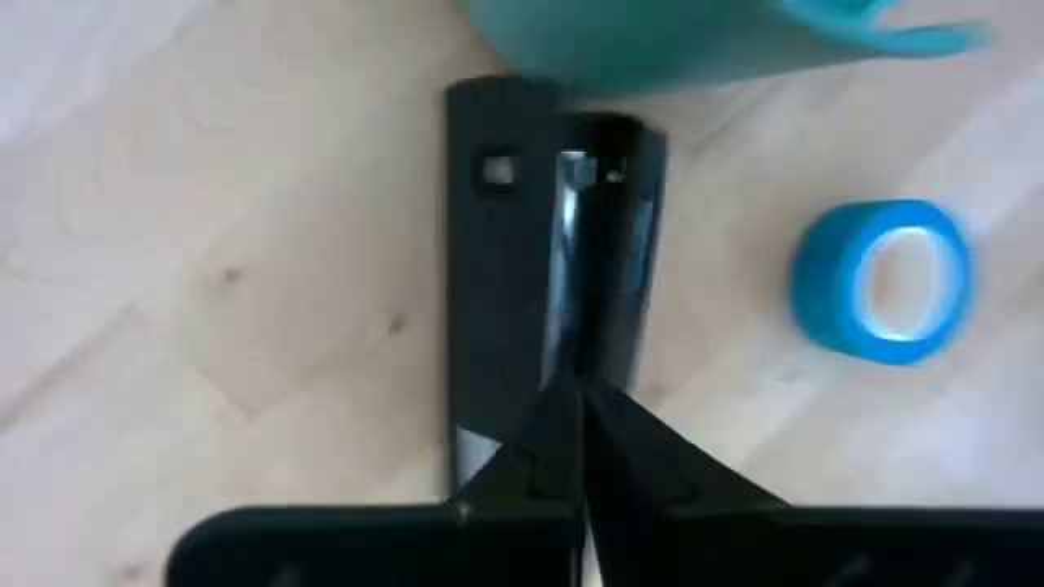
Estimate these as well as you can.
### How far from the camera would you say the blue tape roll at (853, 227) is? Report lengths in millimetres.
190 mm

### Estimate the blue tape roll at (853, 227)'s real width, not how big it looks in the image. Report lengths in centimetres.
7 cm

